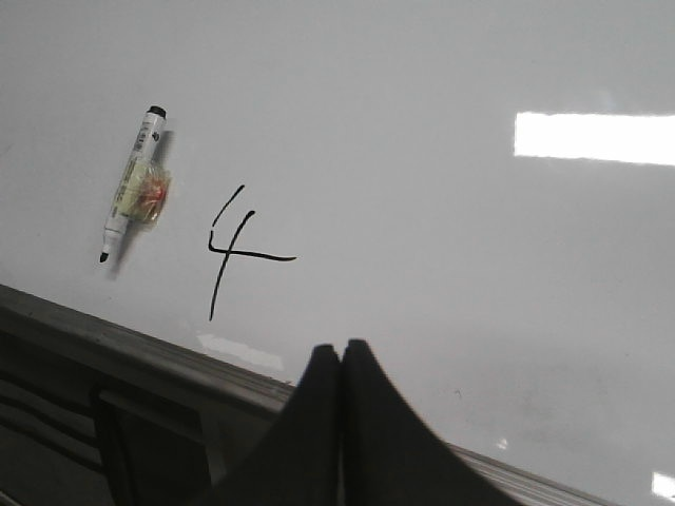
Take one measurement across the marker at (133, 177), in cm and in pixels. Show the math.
True size ~ 13.2 cm
Opposite edges: (102, 261), (159, 108)
Apparent size = sqrt((159 - 102)**2 + (261 - 108)**2) = 163 px
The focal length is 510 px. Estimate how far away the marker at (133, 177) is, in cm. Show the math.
Distance = focal length * true size / apparent size = 510 * 13.2 / 163 = 41.3 cm
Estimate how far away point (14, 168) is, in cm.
52.0
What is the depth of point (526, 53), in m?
0.333
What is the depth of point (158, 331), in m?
0.386
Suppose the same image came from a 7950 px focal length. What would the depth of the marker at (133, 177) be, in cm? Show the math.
Distance = focal length * true size / apparent size = 7950 * 13.2 / 163 = 643.8 cm
